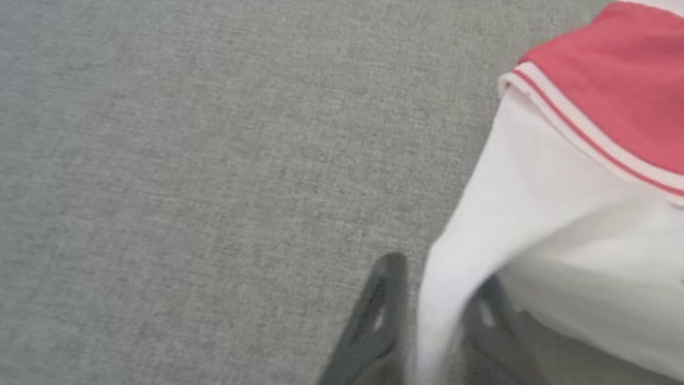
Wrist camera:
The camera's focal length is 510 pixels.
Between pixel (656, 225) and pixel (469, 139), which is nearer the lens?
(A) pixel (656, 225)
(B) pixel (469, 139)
A
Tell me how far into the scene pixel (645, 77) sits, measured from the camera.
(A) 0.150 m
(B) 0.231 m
A
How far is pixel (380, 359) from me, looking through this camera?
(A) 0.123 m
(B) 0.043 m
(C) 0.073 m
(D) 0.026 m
C
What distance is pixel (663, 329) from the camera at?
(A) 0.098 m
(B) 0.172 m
A
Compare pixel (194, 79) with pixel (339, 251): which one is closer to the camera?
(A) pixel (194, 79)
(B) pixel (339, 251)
B
